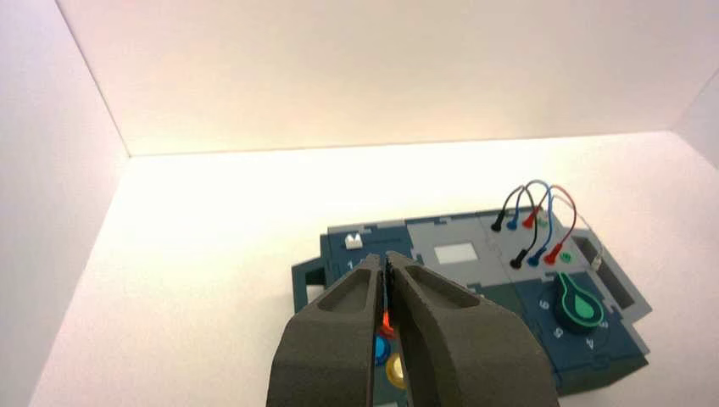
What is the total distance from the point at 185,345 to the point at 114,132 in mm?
387

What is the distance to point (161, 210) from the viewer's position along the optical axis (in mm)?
574

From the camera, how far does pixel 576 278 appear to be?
42.7cm

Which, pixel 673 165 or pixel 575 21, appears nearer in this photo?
pixel 575 21

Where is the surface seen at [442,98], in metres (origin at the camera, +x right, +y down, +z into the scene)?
(0.150, -0.194, 0.660)

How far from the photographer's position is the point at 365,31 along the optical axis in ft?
1.821

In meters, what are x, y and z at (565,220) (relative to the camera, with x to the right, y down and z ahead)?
(0.342, 0.024, 0.606)

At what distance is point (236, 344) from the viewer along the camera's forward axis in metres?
0.440

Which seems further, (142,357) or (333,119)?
(333,119)

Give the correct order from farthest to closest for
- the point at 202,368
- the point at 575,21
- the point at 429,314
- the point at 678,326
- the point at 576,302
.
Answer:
1. the point at 575,21
2. the point at 678,326
3. the point at 202,368
4. the point at 576,302
5. the point at 429,314

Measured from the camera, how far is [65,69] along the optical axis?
0.483 m

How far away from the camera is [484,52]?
1.992 ft

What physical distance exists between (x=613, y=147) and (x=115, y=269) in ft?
3.020

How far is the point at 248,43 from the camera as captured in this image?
0.543m

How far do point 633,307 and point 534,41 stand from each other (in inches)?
17.18

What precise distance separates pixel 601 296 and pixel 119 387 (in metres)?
0.549

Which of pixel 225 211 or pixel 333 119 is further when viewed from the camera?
pixel 333 119

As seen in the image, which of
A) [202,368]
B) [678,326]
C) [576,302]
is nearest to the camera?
[576,302]

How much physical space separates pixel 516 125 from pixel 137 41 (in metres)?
0.668

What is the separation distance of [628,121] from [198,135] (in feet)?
2.814

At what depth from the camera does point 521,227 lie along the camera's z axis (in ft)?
1.559

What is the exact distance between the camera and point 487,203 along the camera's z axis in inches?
24.55

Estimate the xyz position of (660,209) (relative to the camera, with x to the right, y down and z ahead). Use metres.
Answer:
(0.528, 0.006, 0.636)
